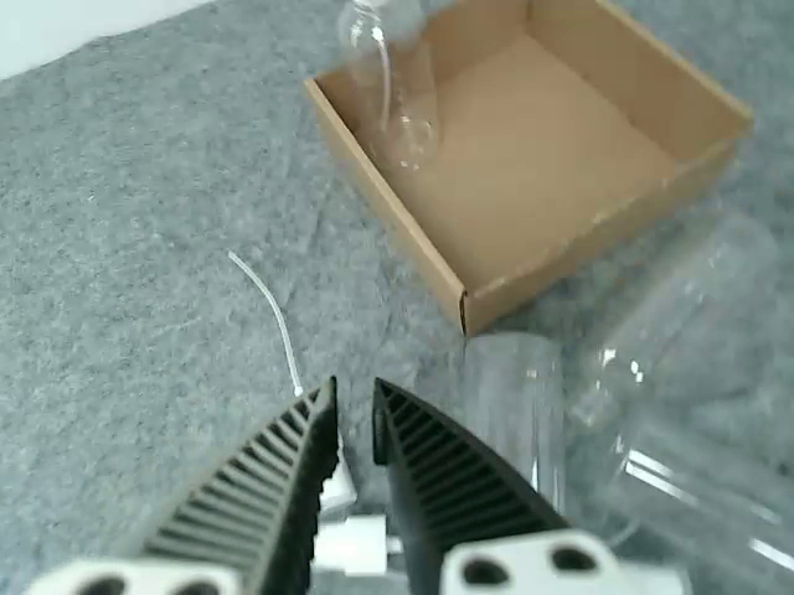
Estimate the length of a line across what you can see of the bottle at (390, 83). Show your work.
Actual span: about 4.0 cm
Endpoints: (356, 89), (432, 77)
Span in the image = sqrt((432 - 356)^2 + (89 - 77)^2) = 77 px
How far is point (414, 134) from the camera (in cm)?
31.3
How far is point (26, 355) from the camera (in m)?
0.318
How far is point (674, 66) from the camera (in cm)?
26.5
